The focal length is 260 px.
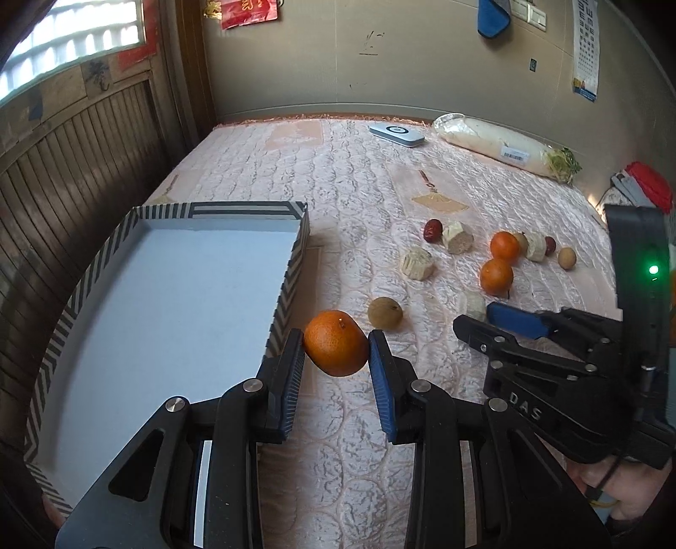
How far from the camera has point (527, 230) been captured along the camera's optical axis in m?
0.270

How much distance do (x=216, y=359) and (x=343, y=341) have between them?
0.114 meters

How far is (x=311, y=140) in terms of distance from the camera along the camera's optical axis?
0.413 metres

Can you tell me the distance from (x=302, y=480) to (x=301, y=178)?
327 millimetres

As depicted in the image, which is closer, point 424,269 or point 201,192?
point 424,269

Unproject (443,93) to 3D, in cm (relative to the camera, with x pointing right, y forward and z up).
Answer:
(33.1, 59.4, 55.4)

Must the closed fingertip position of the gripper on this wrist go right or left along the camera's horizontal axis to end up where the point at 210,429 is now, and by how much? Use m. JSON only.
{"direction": "left", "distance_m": 0.038}

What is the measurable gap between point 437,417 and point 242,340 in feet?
0.500

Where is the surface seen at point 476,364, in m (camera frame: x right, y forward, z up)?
(0.106, 0.167, -0.066)

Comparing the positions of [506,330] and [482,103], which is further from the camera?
[482,103]

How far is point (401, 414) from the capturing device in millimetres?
70

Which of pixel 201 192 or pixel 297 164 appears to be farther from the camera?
pixel 297 164

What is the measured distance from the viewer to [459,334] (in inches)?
6.61

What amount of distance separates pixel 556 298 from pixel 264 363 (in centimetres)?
28.2

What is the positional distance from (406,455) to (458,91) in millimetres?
882

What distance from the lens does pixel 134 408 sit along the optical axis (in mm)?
135

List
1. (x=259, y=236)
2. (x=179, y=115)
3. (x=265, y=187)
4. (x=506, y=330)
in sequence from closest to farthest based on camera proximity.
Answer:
1. (x=506, y=330)
2. (x=259, y=236)
3. (x=265, y=187)
4. (x=179, y=115)

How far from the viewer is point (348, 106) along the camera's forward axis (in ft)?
2.125

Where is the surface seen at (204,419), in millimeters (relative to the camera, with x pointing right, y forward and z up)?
(-40, 65, -45)

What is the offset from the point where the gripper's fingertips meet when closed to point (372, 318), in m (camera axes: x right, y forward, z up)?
(0.027, 0.049, 0.005)

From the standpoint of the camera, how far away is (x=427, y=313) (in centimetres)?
19.6

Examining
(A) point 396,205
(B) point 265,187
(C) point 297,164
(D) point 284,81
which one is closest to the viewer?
(A) point 396,205

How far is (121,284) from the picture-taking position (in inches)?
8.27

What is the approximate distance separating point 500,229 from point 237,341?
0.307 metres

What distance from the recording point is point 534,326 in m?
0.147

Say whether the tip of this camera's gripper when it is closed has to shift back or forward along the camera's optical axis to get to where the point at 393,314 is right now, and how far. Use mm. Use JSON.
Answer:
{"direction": "forward", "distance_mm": 45}

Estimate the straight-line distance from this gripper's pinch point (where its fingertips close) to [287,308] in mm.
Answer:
60
